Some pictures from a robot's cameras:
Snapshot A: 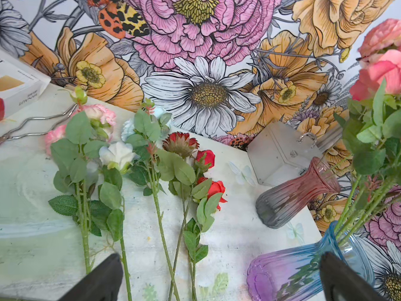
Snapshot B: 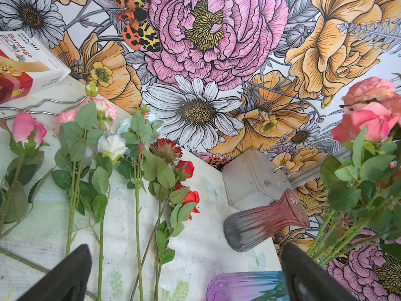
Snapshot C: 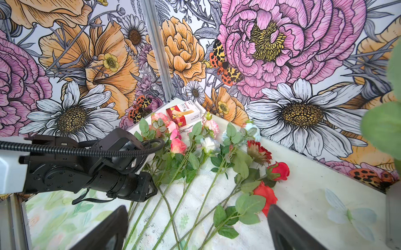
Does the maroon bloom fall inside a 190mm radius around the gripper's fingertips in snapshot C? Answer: no
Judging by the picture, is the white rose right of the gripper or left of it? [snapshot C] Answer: right
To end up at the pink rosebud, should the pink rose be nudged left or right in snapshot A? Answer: left
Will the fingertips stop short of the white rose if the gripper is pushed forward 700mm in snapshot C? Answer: no
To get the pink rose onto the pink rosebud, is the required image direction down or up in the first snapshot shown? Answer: down
